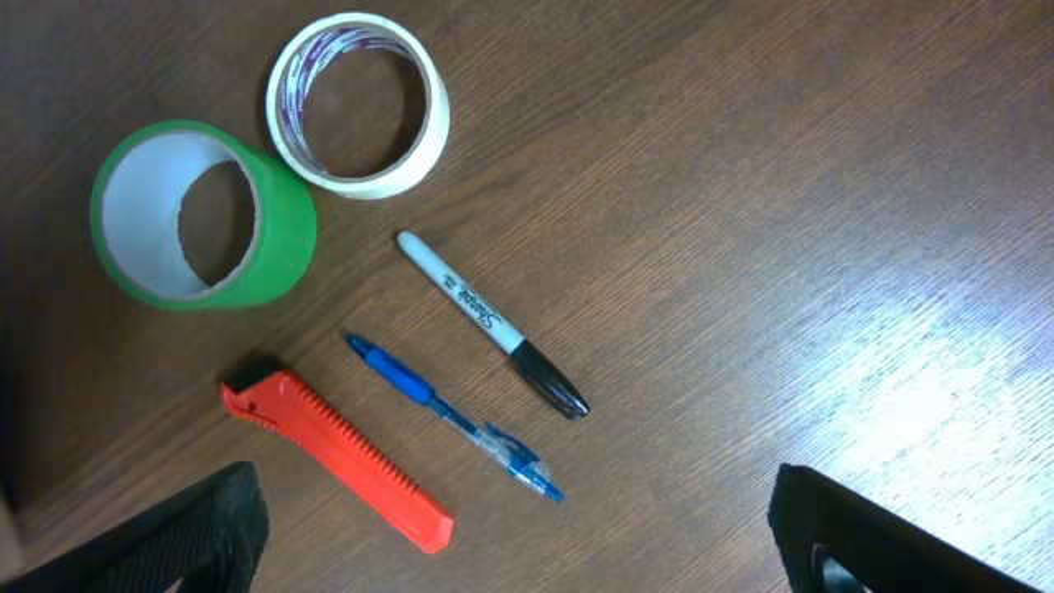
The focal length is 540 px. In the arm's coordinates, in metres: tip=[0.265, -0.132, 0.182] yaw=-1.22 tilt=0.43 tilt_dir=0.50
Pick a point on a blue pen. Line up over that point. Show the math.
Blue pen: at (499, 445)
Spot straight below the gripper: (548, 363)
Offset right in the picture ≈ -0.025 m
Offset up in the picture ≈ -0.045 m
Picture right, in the arm's axes = (cos(yaw), sin(yaw)) = (cos(-1.22), sin(-1.22)) = (0.344, -0.939)
Picture up, in the arm's axes = (-sin(yaw), cos(yaw)) = (0.939, 0.344)
Move = offset right × picture right + offset up × picture up = -0.025 × (0.344, -0.939) + (-0.045) × (0.939, 0.344) = (-0.051, 0.008) m
New position = tip + move = (0.265, -0.132) + (-0.051, 0.008) = (0.214, -0.124) m
Length of the move = √((-0.051)² + 0.008²) = 0.052 m
Lined up to begin with (within 0.02 m)? 0.052 ≥ 0.02, so no
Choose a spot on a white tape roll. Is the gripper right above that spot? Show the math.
White tape roll: at (349, 32)
Spot straight below the gripper: (548, 363)
Offset right in the picture ≈ -0.103 m
Offset up in the picture ≈ 0.171 m
Picture right, in the arm's axes = (cos(yaw), sin(yaw)) = (cos(-1.22), sin(-1.22)) = (0.344, -0.939)
Picture up, in the arm's axes = (-sin(yaw), cos(yaw)) = (0.939, 0.344)
Move = offset right × picture right + offset up × picture up = -0.103 × (0.344, -0.939) + 0.171 × (0.939, 0.344) = (0.125, 0.156) m
New position = tip + move = (0.265, -0.132) + (0.125, 0.156) = (0.390, 0.024) m
Length of the move = √(0.125² + 0.156²) = 0.200 m
Lined up (within 0.02 m)? 0.200 ≥ 0.02, so no
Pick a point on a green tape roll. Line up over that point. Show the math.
Green tape roll: at (162, 157)
Spot straight below the gripper: (548, 363)
Offset right in the picture ≈ -0.193 m
Offset up in the picture ≈ 0.104 m
Picture right, in the arm's axes = (cos(yaw), sin(yaw)) = (cos(-1.22), sin(-1.22)) = (0.344, -0.939)
Picture up, in the arm's axes = (-sin(yaw), cos(yaw)) = (0.939, 0.344)
Move = offset right × picture right + offset up × picture up = -0.193 × (0.344, -0.939) + 0.104 × (0.939, 0.344) = (0.031, 0.217) m
New position = tip + move = (0.265, -0.132) + (0.031, 0.217) = (0.296, 0.085) m
Length of the move = √(0.031² + 0.217²) = 0.219 m
Lined up to begin with (within 0.02 m)? 0.219 ≥ 0.02, so no
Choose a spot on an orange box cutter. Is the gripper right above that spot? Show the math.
Orange box cutter: at (269, 397)
Spot straight below the gripper: (548, 363)
Offset right in the picture ≈ -0.147 m
Offset up in the picture ≈ -0.021 m
Picture right, in the arm's axes = (cos(yaw), sin(yaw)) = (cos(-1.22), sin(-1.22)) = (0.344, -0.939)
Picture up, in the arm's axes = (-sin(yaw), cos(yaw)) = (0.939, 0.344)
Move = offset right × picture right + offset up × picture up = -0.147 × (0.344, -0.939) + (-0.021) × (0.939, 0.344) = (-0.070, 0.131) m
New position = tip + move = (0.265, -0.132) + (-0.070, 0.131) = (0.195, -0.001) m
Length of the move = √((-0.070)² + 0.131²) = 0.149 m
Lined up (within 0.02 m)? 0.149 ≥ 0.02, so no
